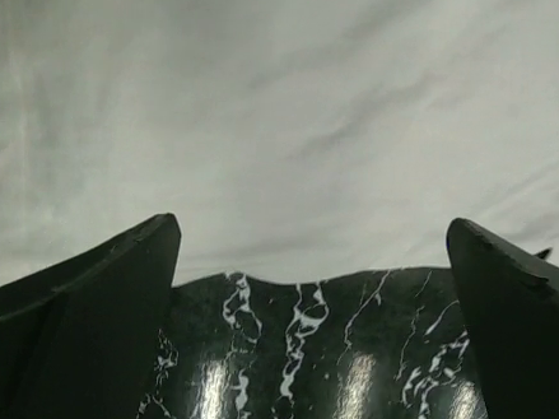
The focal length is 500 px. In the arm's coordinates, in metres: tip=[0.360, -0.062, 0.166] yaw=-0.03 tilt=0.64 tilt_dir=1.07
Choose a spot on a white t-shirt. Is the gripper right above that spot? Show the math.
White t-shirt: at (196, 52)
Spot straight below the gripper: (230, 124)
Offset right in the picture ≈ -0.017 m
Offset up in the picture ≈ 0.042 m
Picture right, in the arm's axes = (cos(yaw), sin(yaw)) = (cos(-0.03), sin(-0.03)) = (1.000, -0.030)
Picture up, in the arm's axes = (-sin(yaw), cos(yaw)) = (0.030, 1.000)
Move = offset right * picture right + offset up * picture up = -0.017 * (1.000, -0.030) + 0.042 * (0.030, 1.000) = (-0.016, 0.043) m
Goal = tip + move = (0.360, -0.062) + (-0.016, 0.043) = (0.344, -0.019) m
Length of the move = sqrt((-0.016)^2 + 0.043^2) = 0.046 m
Lined up (within 0.02 m)? 0.046 >= 0.02, so no
